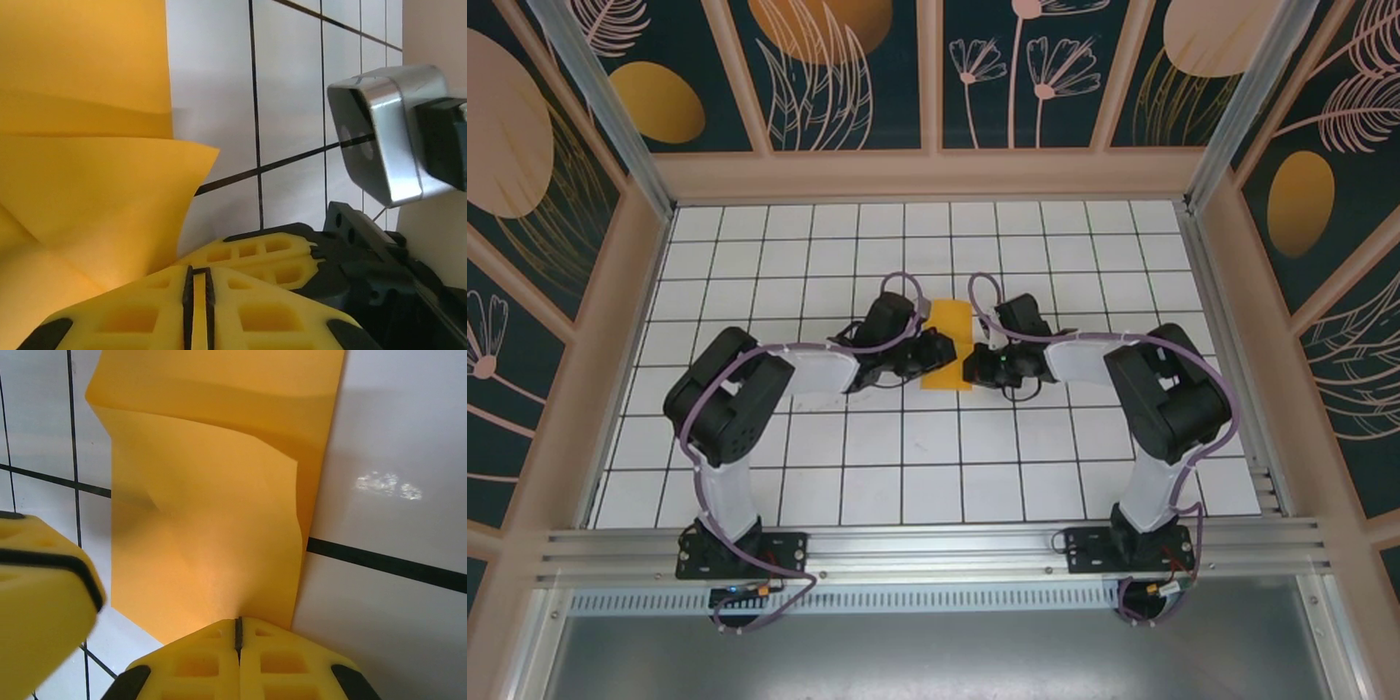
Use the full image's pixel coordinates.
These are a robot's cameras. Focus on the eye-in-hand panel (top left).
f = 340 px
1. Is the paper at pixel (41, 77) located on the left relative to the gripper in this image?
yes
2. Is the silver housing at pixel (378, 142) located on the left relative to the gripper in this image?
no
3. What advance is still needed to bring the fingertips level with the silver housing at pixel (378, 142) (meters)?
0.029
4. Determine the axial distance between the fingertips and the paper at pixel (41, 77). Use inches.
1.3
